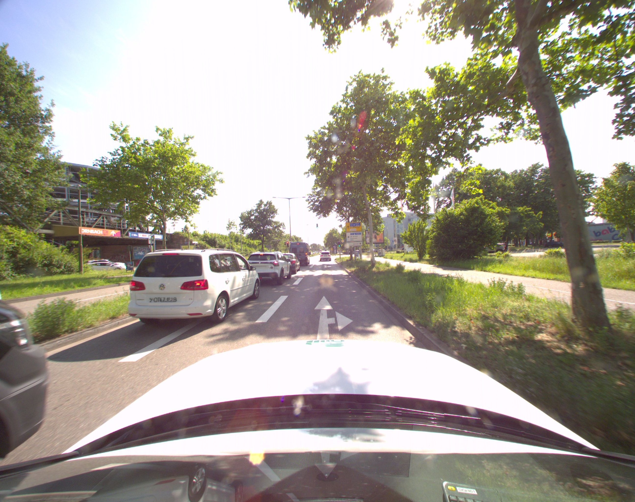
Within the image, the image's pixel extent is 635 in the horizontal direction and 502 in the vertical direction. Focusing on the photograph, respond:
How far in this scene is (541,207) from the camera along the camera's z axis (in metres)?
64.2

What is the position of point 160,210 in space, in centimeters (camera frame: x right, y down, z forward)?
(-1443, -346, 2124)

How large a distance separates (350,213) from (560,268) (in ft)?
81.5

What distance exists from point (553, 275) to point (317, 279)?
35.5 feet

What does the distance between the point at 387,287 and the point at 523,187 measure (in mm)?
76162

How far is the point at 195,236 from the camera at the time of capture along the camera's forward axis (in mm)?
56527

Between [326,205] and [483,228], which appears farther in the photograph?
[326,205]

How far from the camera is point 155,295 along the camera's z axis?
460 centimetres

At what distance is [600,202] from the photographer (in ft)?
49.7

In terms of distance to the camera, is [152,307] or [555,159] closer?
[555,159]

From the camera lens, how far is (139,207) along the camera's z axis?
23.2 m

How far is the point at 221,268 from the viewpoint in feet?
18.5

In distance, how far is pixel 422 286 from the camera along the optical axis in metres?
6.40

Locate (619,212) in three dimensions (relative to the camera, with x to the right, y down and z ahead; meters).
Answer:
(18.21, -2.24, 14.52)

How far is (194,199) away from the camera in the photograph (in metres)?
20.7

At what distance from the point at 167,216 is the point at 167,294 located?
21152mm

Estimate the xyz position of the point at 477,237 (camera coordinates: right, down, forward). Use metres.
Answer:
(11.94, -0.92, 18.28)

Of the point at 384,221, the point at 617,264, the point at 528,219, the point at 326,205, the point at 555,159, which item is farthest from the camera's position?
the point at 528,219

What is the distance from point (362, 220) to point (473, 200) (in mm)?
14646

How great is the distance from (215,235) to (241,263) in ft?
181

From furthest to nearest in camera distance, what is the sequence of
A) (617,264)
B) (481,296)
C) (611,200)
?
(611,200) > (617,264) > (481,296)

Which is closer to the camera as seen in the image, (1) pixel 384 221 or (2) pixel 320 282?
(2) pixel 320 282

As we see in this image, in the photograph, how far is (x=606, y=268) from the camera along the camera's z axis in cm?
923
